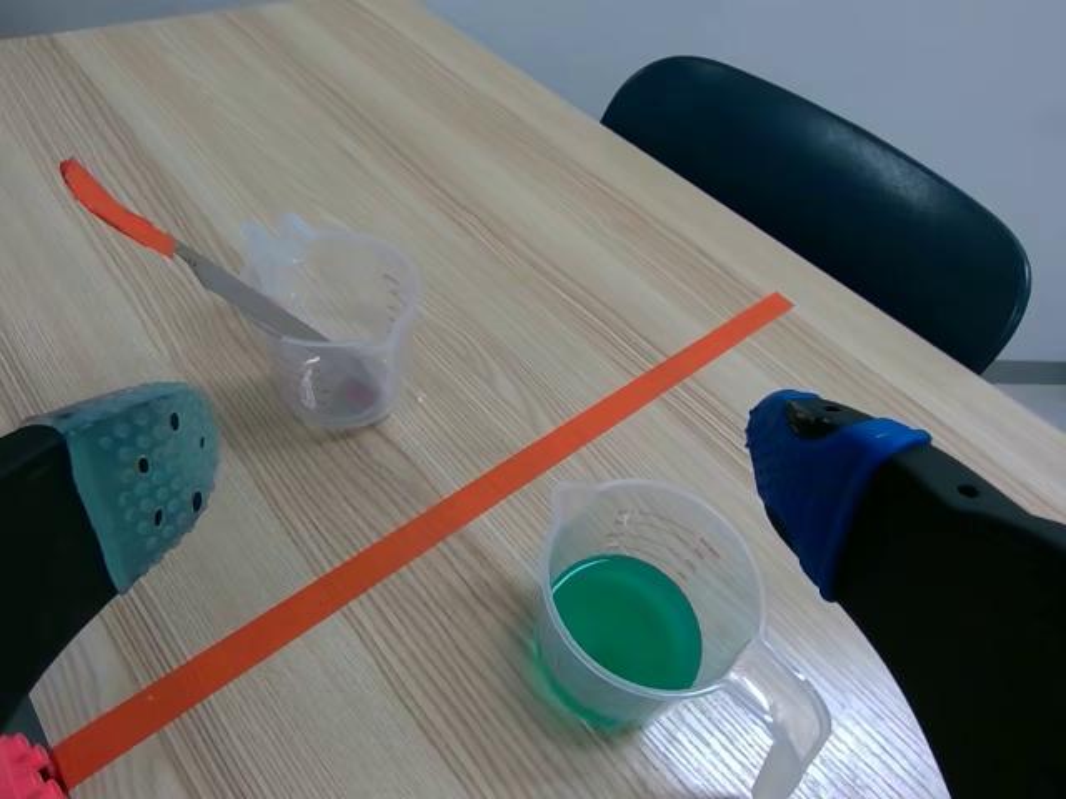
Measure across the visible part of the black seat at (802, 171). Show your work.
Real size ≈ 41.3 cm
Edge pixels: (646, 67), (1020, 317)
Size in pixels = √((1020 - 646)² + (317 - 67)²) = 450 px
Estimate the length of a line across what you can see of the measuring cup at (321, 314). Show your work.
Real size ≈ 10.8 cm
Edge pixels: (302, 418), (338, 231)
Size in pixels = √((338 - 302)² + (418 - 231)²) = 190 px
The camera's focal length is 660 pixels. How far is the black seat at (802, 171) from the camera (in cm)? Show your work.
Depth = focal length · real size / size in pixels = 660 · 41.3 / 450 = 60.6 cm
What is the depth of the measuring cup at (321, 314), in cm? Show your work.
Depth = focal length · real size / size in pixels = 660 · 10.8 / 190 = 37.5 cm
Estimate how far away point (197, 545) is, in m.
0.330
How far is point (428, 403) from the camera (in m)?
0.412
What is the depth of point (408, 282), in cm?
36.6
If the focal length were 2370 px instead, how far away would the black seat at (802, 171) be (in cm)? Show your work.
Depth = focal length · real size / size in pixels = 2370 · 41.3 / 450 = 217.5 cm
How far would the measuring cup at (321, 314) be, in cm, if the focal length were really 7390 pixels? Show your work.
Depth = focal length · real size / size in pixels = 7390 · 10.8 / 190 = 420.1 cm
